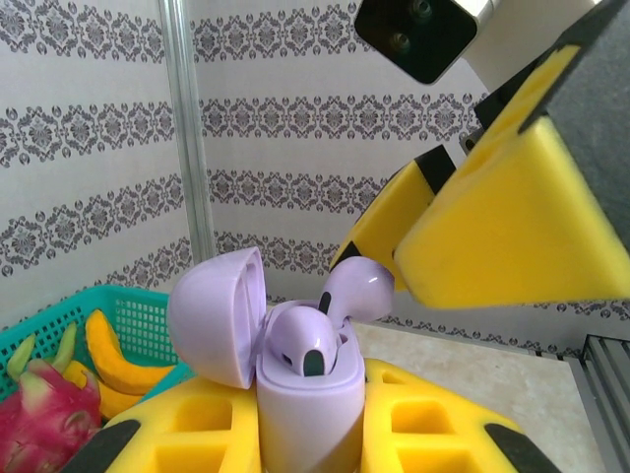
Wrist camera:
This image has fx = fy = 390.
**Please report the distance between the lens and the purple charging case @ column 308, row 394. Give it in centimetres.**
6.3 centimetres

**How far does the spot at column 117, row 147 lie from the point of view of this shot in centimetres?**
63.2 centimetres

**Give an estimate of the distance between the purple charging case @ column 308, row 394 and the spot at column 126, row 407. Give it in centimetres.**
47.9 centimetres

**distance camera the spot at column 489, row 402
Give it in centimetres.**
49.5 centimetres

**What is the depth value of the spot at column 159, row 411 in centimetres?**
6.6 centimetres

